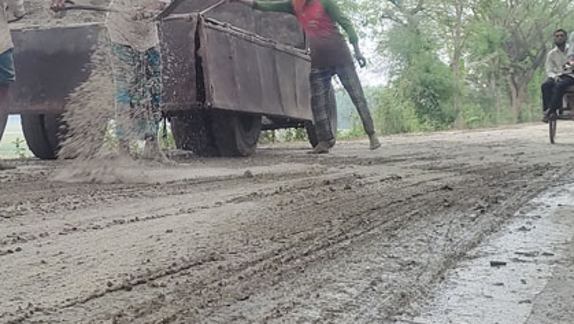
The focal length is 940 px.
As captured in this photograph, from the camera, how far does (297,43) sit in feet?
37.6

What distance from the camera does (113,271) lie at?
3136mm

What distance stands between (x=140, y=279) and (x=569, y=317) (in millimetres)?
1268

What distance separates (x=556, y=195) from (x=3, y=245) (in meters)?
3.84

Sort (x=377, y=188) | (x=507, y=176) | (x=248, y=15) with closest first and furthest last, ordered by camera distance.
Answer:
(x=377, y=188) → (x=507, y=176) → (x=248, y=15)

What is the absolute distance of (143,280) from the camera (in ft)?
9.85

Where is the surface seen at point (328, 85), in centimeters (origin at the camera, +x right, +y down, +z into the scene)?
(49, -94, 1164)

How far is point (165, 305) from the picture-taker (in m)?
2.69

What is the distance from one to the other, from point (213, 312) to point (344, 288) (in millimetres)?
580

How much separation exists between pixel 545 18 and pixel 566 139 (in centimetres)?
3347

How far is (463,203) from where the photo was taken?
18.1 ft

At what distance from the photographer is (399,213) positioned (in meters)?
4.96

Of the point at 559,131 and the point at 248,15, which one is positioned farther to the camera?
the point at 559,131

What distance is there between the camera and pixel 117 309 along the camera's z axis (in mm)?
2615

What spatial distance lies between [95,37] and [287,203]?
4181 mm

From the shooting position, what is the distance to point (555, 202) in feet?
19.1

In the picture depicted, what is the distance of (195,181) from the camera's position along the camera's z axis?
645cm

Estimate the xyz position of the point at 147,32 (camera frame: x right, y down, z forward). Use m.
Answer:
(-1.16, -1.07, 7.68)

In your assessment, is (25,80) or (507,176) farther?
(25,80)

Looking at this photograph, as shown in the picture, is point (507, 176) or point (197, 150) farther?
point (197, 150)

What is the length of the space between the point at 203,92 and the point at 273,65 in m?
1.72

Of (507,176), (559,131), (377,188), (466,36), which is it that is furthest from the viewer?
(466,36)

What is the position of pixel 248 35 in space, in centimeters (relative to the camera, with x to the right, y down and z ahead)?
(-39, -130, 964)
